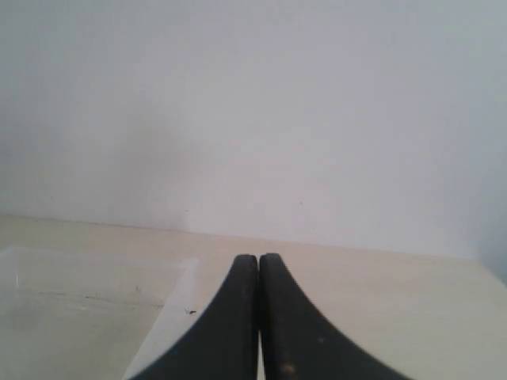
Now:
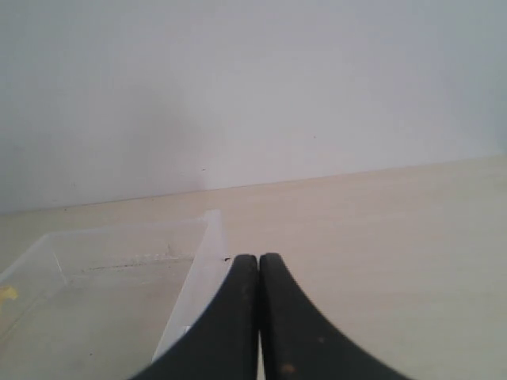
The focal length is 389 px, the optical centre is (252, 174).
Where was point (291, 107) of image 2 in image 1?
[285, 170]
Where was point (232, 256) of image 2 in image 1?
[199, 309]
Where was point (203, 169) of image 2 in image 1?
[187, 210]
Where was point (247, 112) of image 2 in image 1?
[243, 165]
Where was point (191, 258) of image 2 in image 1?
[157, 303]
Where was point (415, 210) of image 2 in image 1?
[386, 298]
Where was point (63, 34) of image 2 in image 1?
[84, 54]
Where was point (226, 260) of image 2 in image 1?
[191, 313]
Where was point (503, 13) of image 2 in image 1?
[495, 131]
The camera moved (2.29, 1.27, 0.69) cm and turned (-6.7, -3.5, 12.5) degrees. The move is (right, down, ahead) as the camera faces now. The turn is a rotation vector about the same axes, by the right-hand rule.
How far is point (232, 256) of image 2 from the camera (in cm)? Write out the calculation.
Same point in image 1: (199, 309)
Lens distortion: small
Corrected for the turn = (199, 309) rotated by (6.7, 3.5, -12.5) degrees = (249, 265)
Parallax in x = 249 - 232 = 17 px
Pixels from centre = 249 - 252 = -3 px
Depth = (focal length * move right - pixels from centre * move ahead) / parallax = (389 * 2.29 - (-3) * 0.69) / 17 = (890.81 - (-2.07)) / 17 = 892.88 / 17 = 52.5 cm
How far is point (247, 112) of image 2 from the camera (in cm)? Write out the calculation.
Same point in image 1: (243, 165)
Lens distortion: small
Corrected for the turn = (243, 165) rotated by (6.7, 3.5, -12.5) degrees = (260, 119)
Parallax in x = 260 - 247 = 13 px
Pixels from centre = 260 - 252 = 8 px
Depth = (focal length * move right - pixels from centre * move ahead) / parallax = (389 * 2.29 - 8 * 0.69) / 13 = (890.81 - 5.52) / 13 = 885.29 / 13 = 68.1 cm
